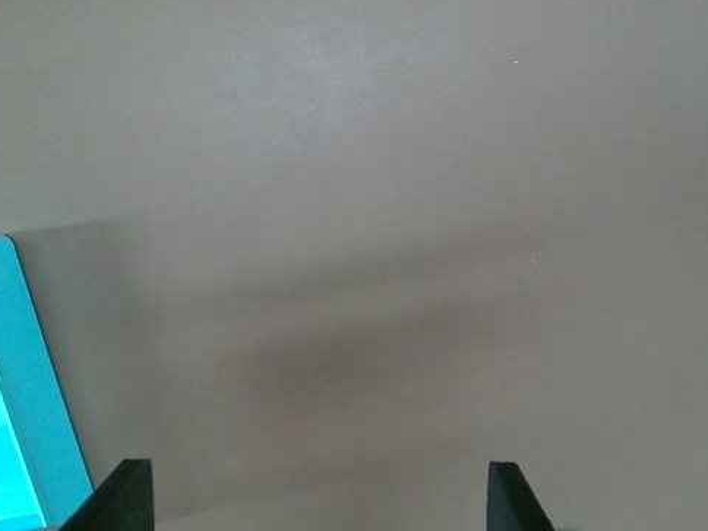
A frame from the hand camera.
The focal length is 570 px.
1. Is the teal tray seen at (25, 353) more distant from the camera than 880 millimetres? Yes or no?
no
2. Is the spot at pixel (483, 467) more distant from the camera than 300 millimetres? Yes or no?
yes
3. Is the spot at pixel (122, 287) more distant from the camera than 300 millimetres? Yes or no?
yes
